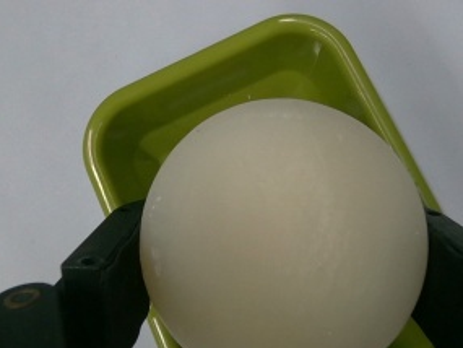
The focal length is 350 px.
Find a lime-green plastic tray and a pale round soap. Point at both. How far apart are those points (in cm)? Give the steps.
Lime-green plastic tray: at (288, 59), depth: about 12.3 cm
Pale round soap: at (285, 236), depth: about 6.7 cm
Offset in the image plane: about 5.6 cm
Depth offset = 12.3 - 6.7 = 5.6 cm
Distance = sqrt(offset in the image plane^2 + depth offset^2) = sqrt(5.6^2 + 5.6^2) = 7.9 cm
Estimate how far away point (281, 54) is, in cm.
12.1
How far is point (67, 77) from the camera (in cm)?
15.7
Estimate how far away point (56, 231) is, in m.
0.148
